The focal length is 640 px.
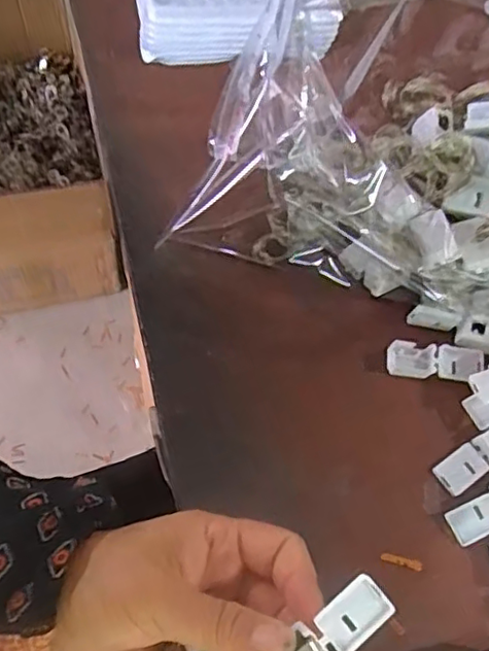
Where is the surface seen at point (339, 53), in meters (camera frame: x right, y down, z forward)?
(0.064, -0.183, 0.468)

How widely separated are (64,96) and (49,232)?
276 mm

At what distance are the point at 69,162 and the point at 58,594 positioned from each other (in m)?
0.92

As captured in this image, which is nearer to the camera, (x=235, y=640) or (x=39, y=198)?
(x=235, y=640)

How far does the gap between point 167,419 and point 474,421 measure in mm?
174

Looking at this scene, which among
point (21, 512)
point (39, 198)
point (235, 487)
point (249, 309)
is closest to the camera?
point (21, 512)

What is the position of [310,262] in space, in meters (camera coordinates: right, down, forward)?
(0.039, -0.036, 0.395)

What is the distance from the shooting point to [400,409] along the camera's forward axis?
1.224 ft

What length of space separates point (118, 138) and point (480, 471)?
12.33 inches

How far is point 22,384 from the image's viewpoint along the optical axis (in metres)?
1.09

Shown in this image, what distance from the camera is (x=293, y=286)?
15.54 inches

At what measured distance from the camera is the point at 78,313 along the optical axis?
1.15m

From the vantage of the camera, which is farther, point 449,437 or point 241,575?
point 449,437

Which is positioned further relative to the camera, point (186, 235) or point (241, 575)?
point (186, 235)

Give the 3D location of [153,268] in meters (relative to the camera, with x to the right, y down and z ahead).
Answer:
(-0.055, -0.033, 0.392)

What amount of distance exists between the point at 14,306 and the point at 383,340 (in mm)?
874

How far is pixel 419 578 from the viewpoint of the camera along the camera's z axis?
0.33 m

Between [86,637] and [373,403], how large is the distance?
0.690ft

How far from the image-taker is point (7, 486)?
0.888ft

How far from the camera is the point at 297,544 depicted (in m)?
0.26

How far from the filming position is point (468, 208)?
0.35m

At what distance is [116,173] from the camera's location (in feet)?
1.44

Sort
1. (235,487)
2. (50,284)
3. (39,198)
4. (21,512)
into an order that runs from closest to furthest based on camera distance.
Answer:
(21,512) → (235,487) → (39,198) → (50,284)
